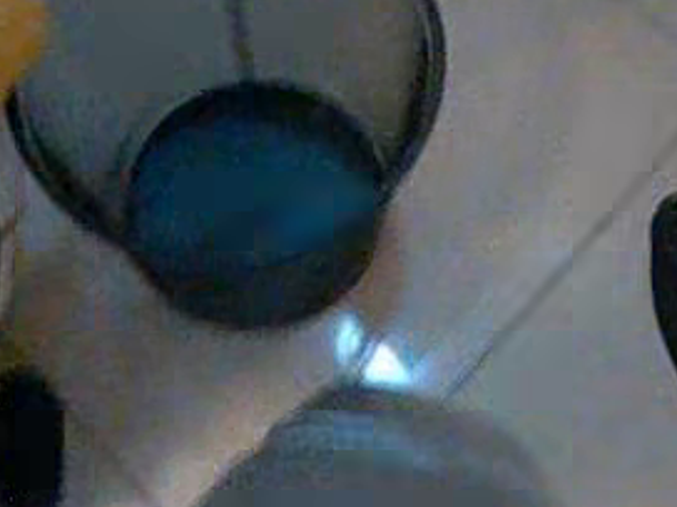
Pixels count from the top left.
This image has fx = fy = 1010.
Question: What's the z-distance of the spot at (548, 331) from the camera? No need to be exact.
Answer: 0.77 metres.

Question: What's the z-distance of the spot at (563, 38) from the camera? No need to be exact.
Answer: 0.83 metres.

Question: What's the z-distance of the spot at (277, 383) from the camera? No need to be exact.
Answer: 0.75 metres.

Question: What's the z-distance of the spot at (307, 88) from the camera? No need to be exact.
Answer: 0.77 metres.

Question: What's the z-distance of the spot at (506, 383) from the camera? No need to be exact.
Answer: 0.76 metres.

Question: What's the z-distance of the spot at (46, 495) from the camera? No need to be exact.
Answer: 0.69 metres.

